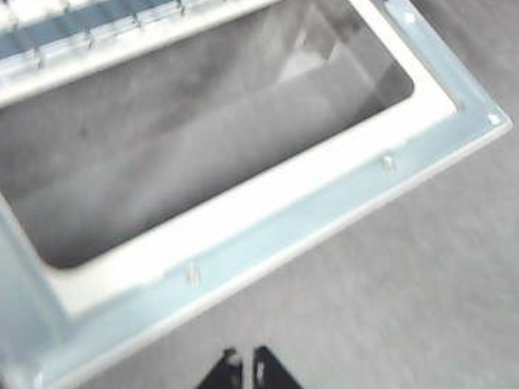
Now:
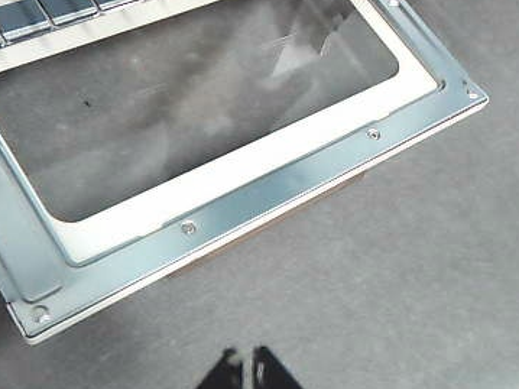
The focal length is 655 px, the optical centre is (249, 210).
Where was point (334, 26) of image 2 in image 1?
[345, 39]
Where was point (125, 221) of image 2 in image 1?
[123, 269]
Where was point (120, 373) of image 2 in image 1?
out of view
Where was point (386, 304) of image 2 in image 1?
[401, 342]
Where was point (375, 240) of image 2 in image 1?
[389, 273]
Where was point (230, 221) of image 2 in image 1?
[236, 266]
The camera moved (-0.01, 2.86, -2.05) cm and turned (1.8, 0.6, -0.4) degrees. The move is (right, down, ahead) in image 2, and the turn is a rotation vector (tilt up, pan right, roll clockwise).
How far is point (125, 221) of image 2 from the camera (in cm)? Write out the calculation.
In image 1: (123, 269)
Lens distortion: small
Without the rotation = (123, 269) rotated by (-1.8, -0.6, 0.4) degrees = (115, 289)
Shift in y = 289 − 221 = 68 px
Pixels from centre = 289 − 210 = 79 px
Depth = (focal length × move down − pixels from centre × move ahead) / shift = (655 × 2.86 − 79 × (-2.05)) / 68 = (1873.3 − (-161.95)) / 68 = 2035.25 / 68 = 29.9 cm
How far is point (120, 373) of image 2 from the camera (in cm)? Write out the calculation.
In image 1: out of view, so can't triangulate
Estimated depth ≈ 31.0 cm
